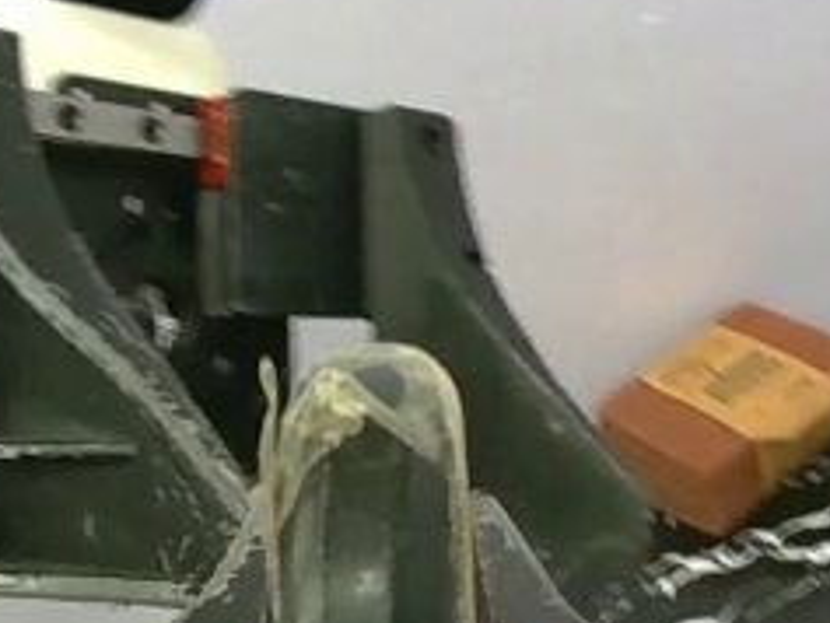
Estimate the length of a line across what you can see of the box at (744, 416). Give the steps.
Actual size: about 10.8 cm
Opposite edges: (684, 348), (794, 471)
Size in the image = sqrt((794 - 684)^2 + (471 - 348)^2) = 165 px
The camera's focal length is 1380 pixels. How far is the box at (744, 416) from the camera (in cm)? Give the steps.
Depth = focal length * actual size / size in the image = 1380 * 10.8 / 165 = 90.3 cm
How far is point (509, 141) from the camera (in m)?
0.81
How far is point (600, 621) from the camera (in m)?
0.80
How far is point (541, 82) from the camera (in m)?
0.80
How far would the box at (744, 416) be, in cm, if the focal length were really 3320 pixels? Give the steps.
Depth = focal length * actual size / size in the image = 3320 * 10.8 / 165 = 217.3 cm
